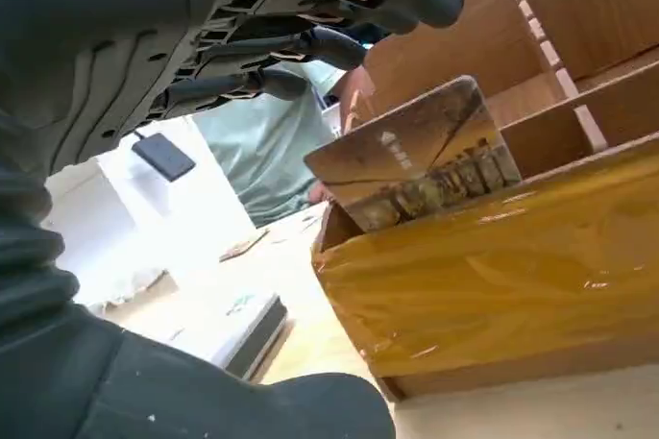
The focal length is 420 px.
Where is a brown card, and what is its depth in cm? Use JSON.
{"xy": [425, 159], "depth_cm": 12.4}
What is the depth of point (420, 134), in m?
0.119
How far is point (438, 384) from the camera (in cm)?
16.1
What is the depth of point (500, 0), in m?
0.279
